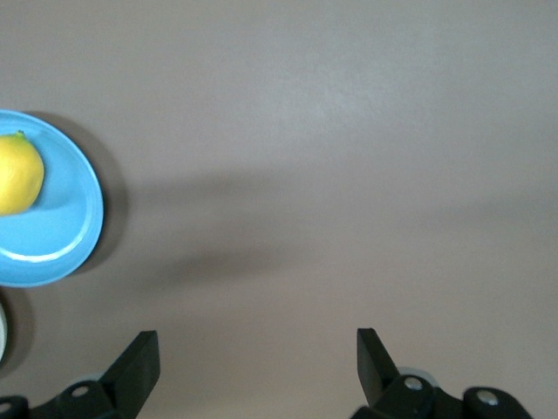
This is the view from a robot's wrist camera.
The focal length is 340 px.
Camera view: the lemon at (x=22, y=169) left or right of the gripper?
For the lemon at (x=22, y=169), it's left.
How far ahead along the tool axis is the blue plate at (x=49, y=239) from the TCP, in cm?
Around 24 cm forward.
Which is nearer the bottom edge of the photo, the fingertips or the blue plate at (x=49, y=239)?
The fingertips are nearer the bottom of the photo than the blue plate at (x=49, y=239).
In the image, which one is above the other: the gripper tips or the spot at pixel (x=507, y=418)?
In the image, the gripper tips are above the spot at pixel (x=507, y=418).
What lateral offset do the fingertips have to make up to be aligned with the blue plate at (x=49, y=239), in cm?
Just about 26 cm left.
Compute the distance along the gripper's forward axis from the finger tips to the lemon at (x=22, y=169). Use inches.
7 in or so.
